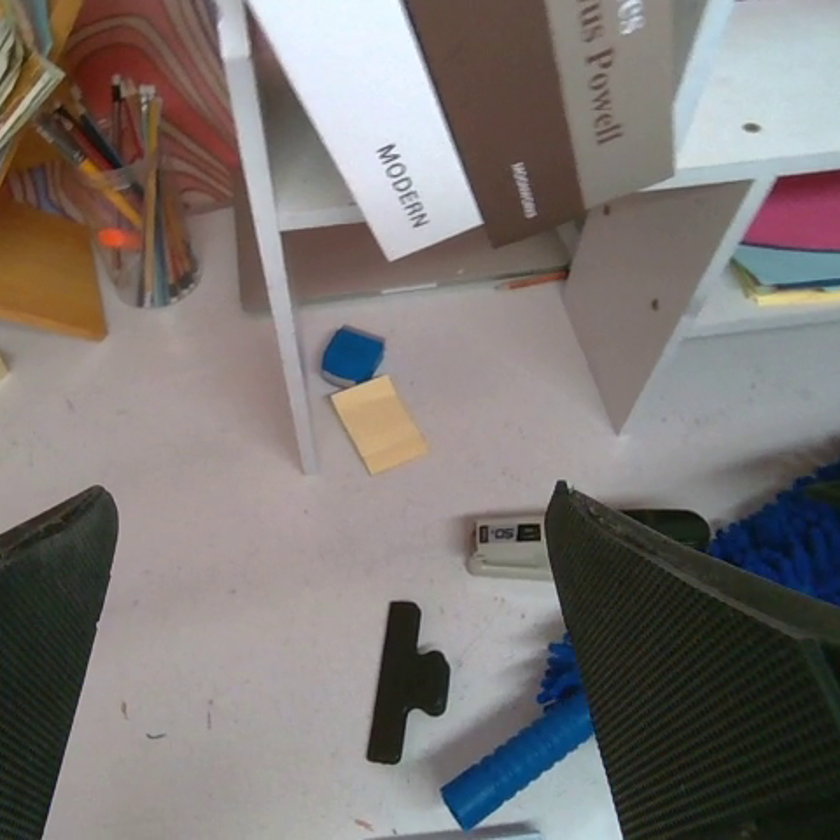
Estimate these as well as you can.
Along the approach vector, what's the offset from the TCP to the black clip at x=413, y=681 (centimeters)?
6.8 cm.

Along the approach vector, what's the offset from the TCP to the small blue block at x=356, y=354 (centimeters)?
32.4 cm.

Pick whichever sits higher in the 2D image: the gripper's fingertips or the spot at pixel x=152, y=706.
The gripper's fingertips.

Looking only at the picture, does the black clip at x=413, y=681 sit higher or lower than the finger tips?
Lower.

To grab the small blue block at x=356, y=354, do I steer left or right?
Right.

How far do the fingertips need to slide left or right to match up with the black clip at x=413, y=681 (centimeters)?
Right: 5.0 cm.

